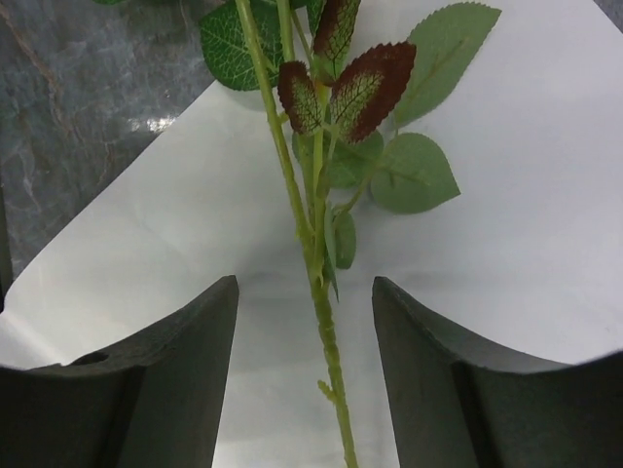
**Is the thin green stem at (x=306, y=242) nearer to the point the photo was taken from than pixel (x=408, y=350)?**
No.

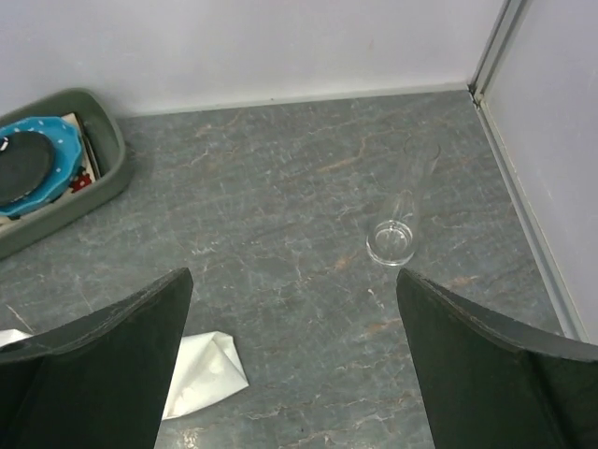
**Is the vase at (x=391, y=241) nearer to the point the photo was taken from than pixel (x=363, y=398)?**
No.

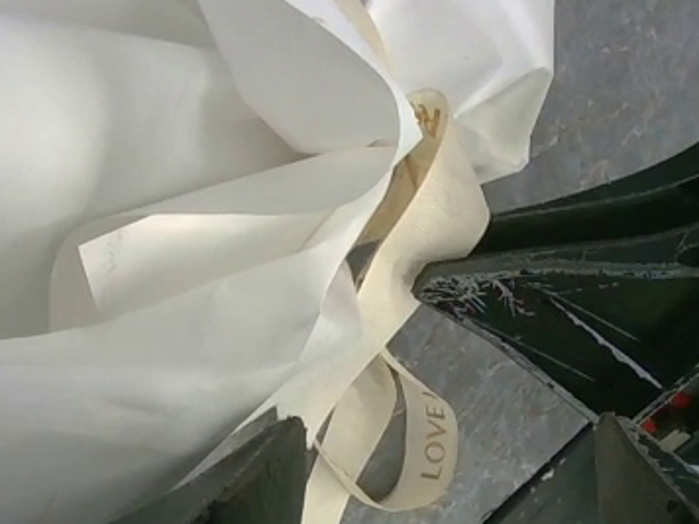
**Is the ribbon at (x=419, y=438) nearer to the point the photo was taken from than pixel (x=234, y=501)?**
No.

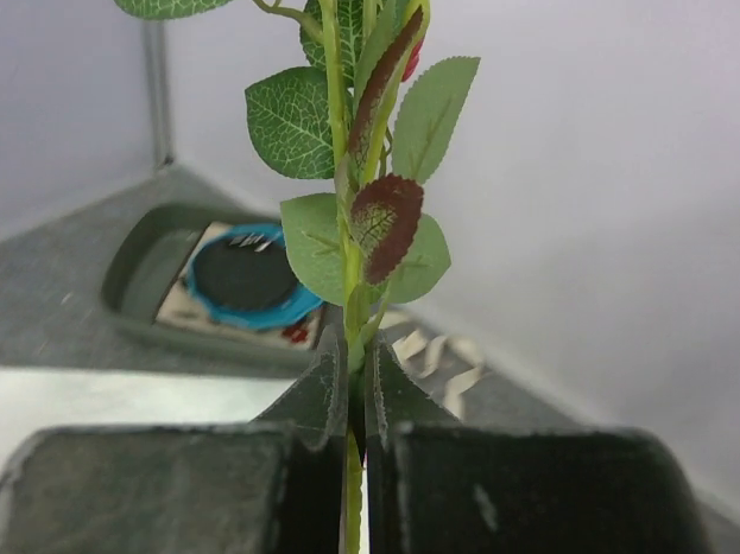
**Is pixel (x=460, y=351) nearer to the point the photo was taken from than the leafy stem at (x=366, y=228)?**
No.

